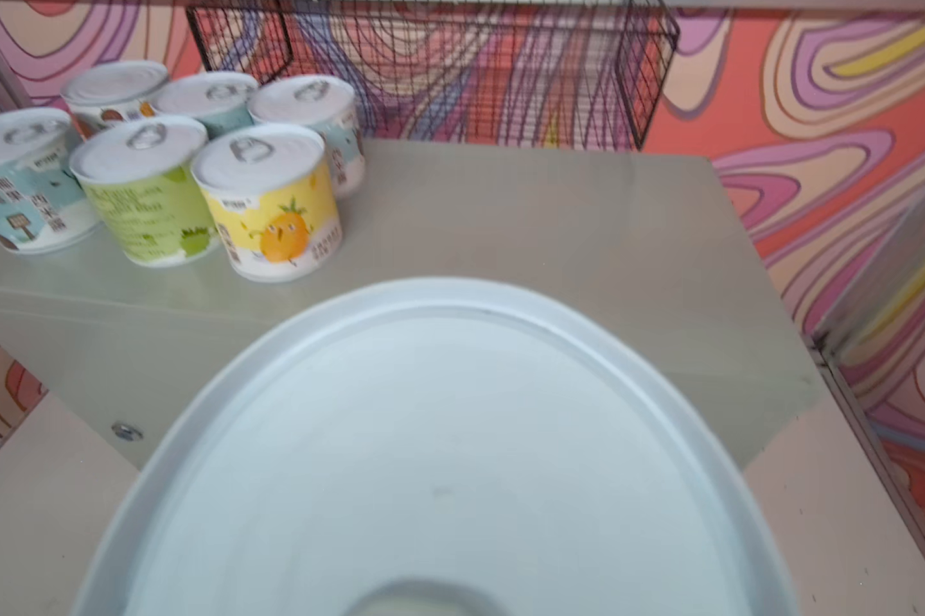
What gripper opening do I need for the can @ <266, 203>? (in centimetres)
About 7.1 centimetres.
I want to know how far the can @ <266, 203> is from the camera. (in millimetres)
About 240 millimetres.
